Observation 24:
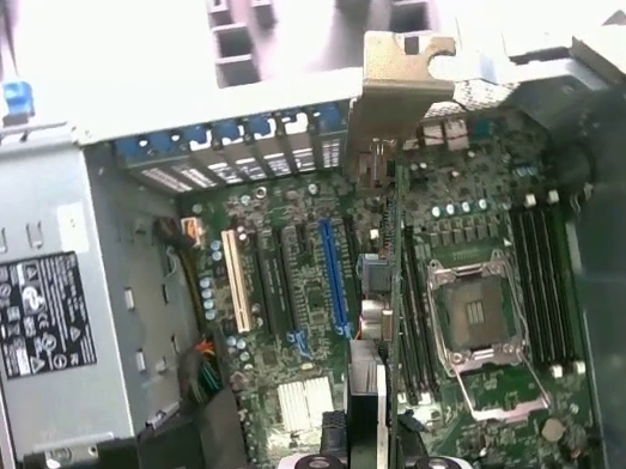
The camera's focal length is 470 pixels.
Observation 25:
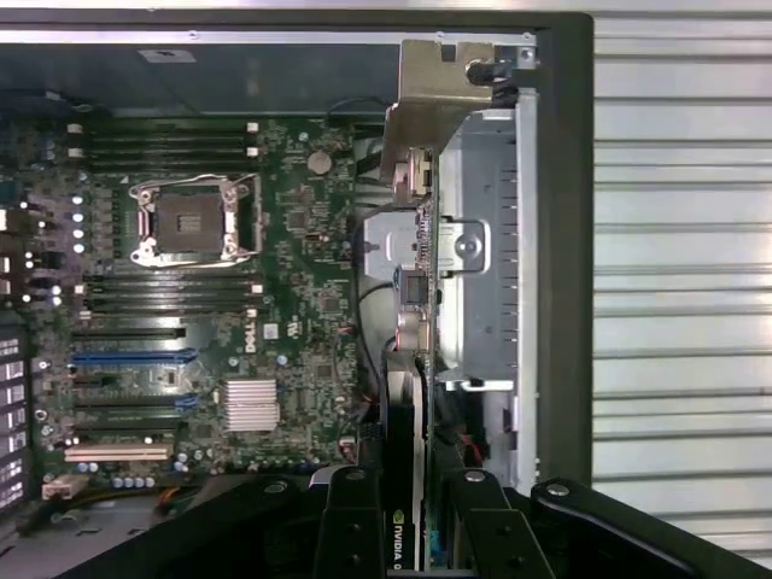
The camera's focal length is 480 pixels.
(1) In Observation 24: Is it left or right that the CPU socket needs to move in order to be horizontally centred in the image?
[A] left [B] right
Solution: A
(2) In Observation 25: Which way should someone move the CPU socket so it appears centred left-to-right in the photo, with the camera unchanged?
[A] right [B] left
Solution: A
